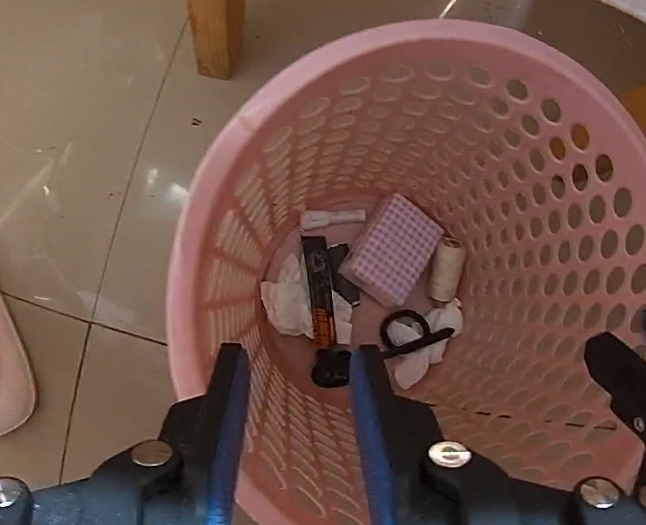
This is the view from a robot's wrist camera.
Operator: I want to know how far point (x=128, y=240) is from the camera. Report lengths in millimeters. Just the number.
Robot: 374
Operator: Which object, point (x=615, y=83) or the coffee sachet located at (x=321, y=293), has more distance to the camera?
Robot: point (x=615, y=83)
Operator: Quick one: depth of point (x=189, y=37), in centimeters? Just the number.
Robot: 38.5
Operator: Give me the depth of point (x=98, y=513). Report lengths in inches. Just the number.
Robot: 2.5
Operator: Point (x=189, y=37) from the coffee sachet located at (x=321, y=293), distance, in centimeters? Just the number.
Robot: 24.1
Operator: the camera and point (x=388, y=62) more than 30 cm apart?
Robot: No
